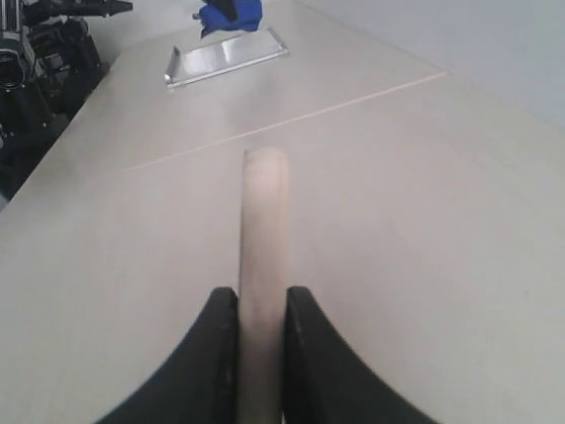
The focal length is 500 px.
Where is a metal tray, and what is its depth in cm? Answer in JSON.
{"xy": [247, 49], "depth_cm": 133.4}
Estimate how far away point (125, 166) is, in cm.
79.4
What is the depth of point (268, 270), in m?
0.10
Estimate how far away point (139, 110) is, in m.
1.07
